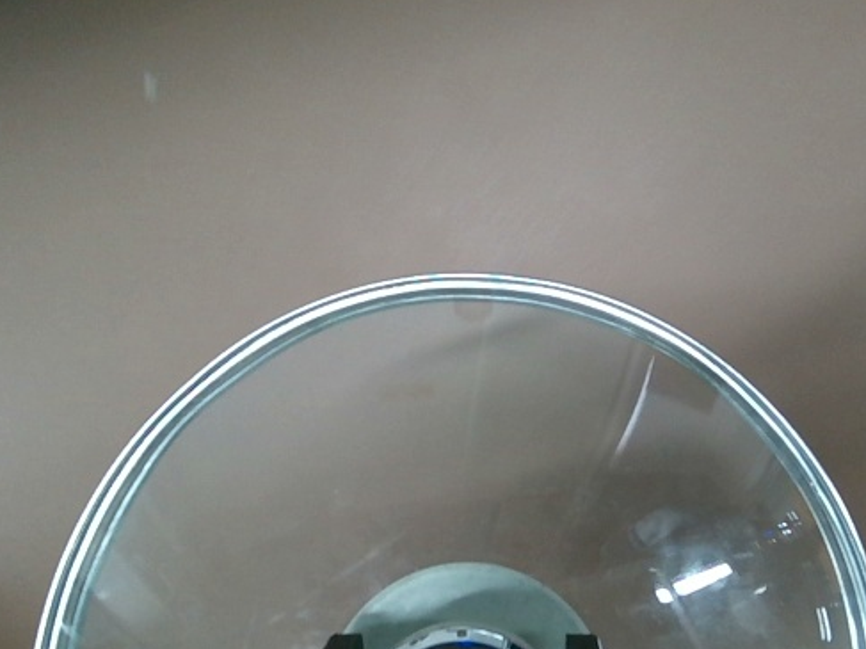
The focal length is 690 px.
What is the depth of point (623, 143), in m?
0.367
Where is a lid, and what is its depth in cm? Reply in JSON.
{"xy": [415, 424], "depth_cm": 35.6}
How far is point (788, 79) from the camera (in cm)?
35.5
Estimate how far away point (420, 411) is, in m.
0.355
